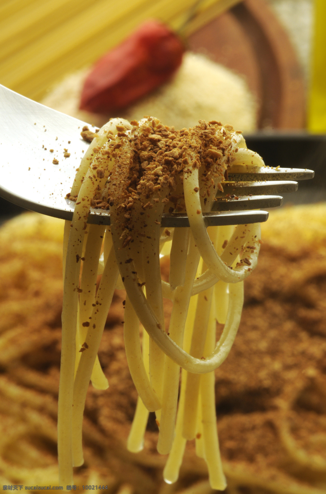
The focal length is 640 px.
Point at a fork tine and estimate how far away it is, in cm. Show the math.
Location: (273, 174)
Opposite edges: (229, 176), (314, 172)
Size in the image = √((314 − 229)² + (176 − 172)²) = 85 px
Actual size ≈ 2.3 cm
Distance from the camera = focal length × actual size ÷ size in the image = 640 × 2.3 ÷ 85 = 17.3 cm
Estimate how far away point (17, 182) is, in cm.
17.0
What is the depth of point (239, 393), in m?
0.247
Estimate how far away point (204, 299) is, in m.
0.188
